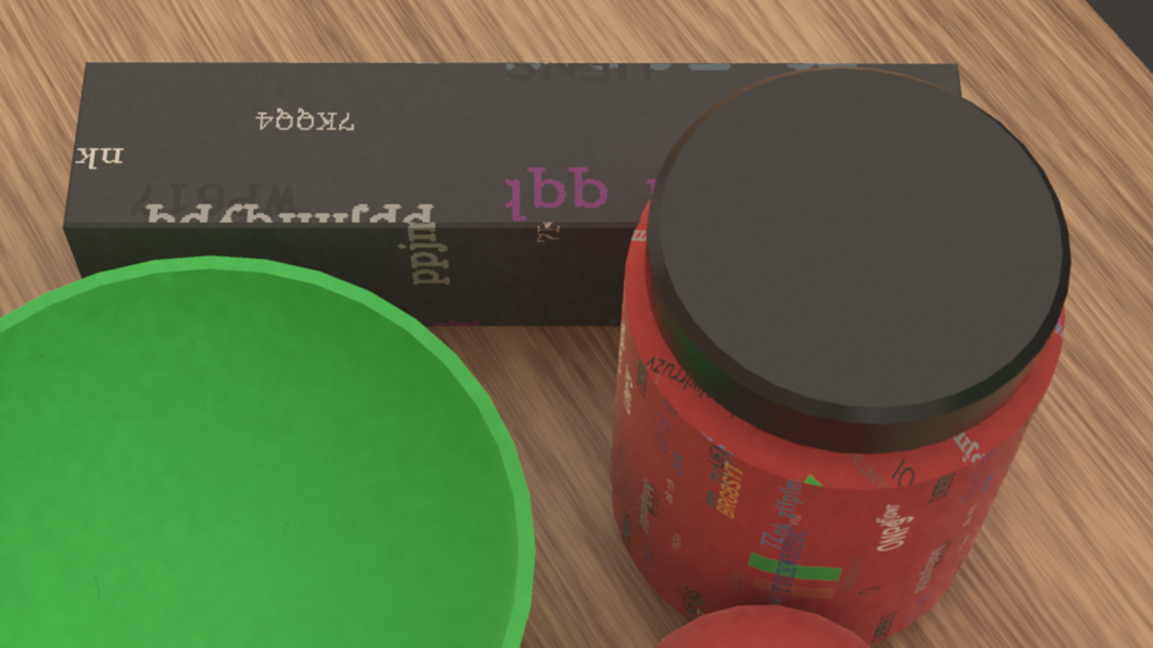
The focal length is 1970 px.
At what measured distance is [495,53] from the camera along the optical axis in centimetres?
48.3

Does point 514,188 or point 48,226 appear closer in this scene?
point 514,188

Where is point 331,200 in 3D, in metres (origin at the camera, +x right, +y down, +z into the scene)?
(-0.051, -0.026, 0.410)

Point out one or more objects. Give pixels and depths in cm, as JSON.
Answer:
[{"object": "jar", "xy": [831, 346], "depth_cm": 32.3}]

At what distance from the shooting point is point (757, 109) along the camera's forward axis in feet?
1.14

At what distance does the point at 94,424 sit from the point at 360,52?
0.12 m

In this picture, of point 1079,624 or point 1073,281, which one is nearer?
point 1079,624

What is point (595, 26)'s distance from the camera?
48.8 cm

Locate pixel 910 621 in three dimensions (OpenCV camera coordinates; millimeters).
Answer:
(68, 60, 401)

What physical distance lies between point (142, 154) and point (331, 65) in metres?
0.04

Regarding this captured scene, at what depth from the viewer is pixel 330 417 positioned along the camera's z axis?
16.13 inches

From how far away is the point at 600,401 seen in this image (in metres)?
0.43

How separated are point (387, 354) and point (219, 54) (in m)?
0.12

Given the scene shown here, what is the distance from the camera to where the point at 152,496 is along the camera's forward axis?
0.41 m

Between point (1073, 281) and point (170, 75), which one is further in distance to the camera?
point (1073, 281)

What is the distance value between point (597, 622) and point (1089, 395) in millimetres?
122

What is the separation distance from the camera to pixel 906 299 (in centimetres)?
32.7

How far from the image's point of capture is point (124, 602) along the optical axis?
0.41m
